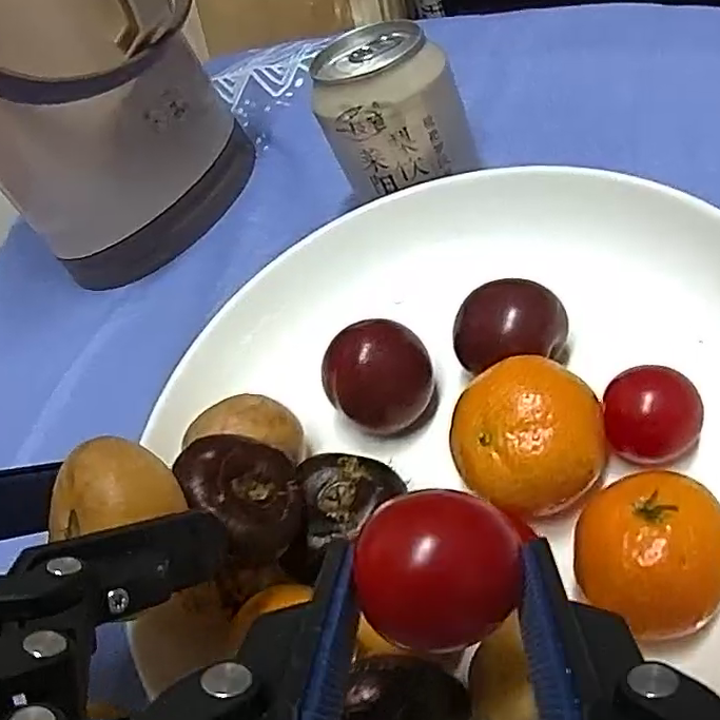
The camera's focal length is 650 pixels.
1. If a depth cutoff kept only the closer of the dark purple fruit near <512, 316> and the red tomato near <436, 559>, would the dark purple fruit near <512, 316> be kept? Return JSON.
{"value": "no"}
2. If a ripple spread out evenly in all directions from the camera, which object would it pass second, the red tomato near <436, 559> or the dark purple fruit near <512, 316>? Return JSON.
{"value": "the dark purple fruit"}
